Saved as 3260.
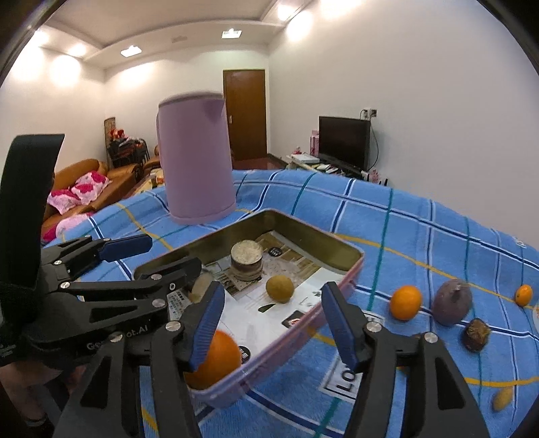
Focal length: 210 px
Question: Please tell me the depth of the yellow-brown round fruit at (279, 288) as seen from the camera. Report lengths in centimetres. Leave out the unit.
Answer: 19.2

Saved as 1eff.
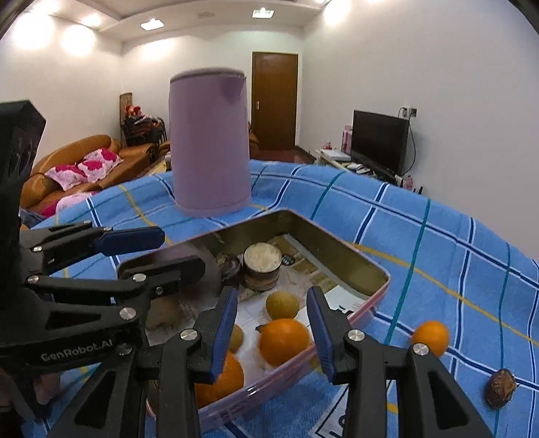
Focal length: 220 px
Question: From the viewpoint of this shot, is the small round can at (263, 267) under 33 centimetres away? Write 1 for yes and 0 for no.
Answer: 1

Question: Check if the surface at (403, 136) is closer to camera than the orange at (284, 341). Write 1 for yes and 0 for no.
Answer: 0

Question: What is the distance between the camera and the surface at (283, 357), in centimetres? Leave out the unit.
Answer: 12.5

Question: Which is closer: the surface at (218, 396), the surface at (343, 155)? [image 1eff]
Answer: surface at (218, 396)

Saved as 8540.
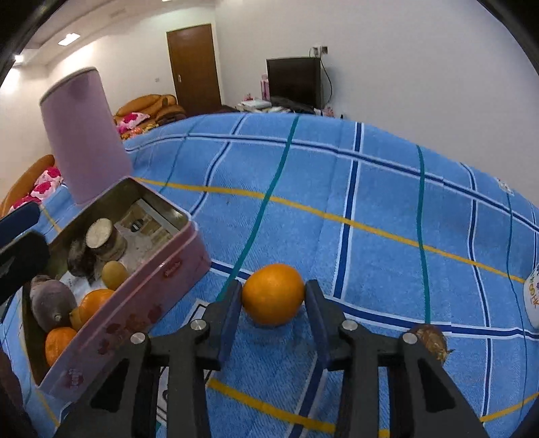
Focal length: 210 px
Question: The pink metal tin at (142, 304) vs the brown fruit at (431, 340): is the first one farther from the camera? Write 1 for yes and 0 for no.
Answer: 1

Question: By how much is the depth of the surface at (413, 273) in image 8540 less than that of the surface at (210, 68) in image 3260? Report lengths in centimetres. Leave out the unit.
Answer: 286.7

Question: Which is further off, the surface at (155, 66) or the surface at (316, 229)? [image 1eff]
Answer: surface at (155, 66)

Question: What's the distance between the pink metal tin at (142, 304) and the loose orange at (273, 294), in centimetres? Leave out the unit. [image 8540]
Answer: 8.6

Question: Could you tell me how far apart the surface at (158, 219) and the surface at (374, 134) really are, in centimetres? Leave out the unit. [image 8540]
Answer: 25.7

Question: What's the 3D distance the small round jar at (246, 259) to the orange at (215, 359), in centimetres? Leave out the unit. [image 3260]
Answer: 12.0

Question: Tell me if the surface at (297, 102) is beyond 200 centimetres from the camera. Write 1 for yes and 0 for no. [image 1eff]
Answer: 1

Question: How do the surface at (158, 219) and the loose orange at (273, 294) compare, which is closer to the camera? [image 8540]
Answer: loose orange at (273, 294)

